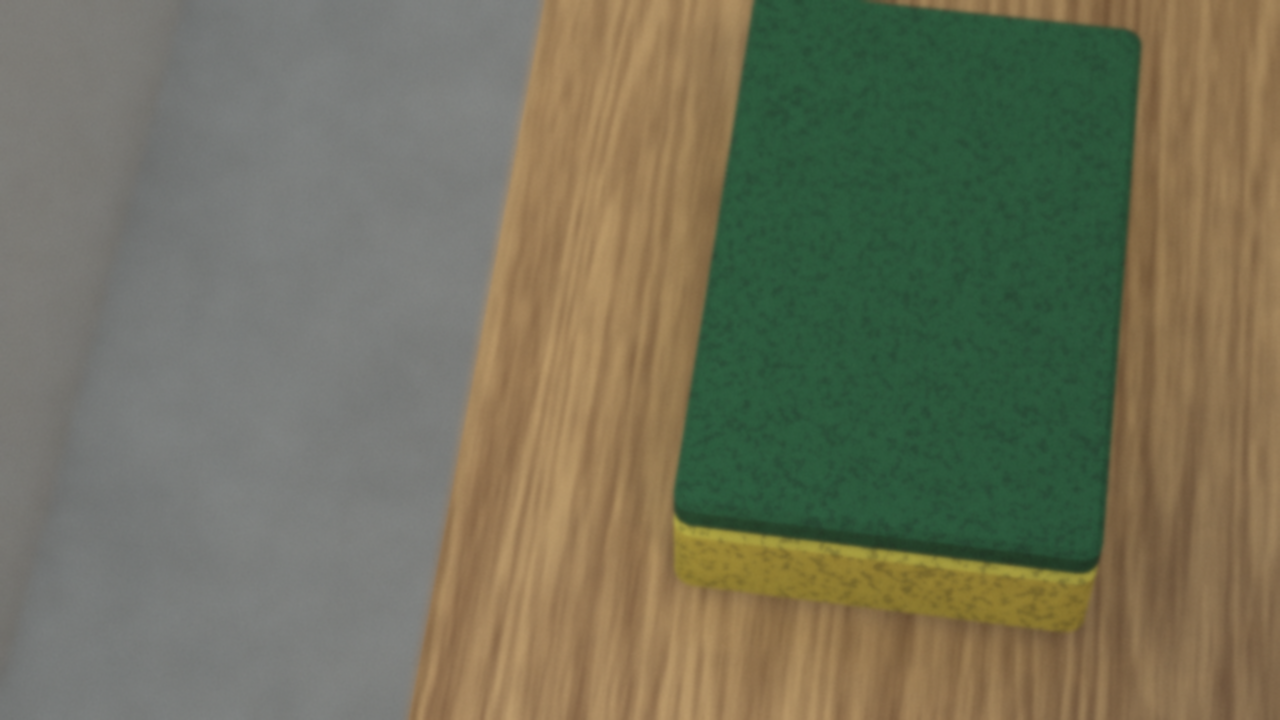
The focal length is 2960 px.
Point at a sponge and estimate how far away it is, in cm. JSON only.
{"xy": [913, 314], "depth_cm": 40.2}
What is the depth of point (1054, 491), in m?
0.388
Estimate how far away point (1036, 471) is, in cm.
38.9
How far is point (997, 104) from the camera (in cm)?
42.0
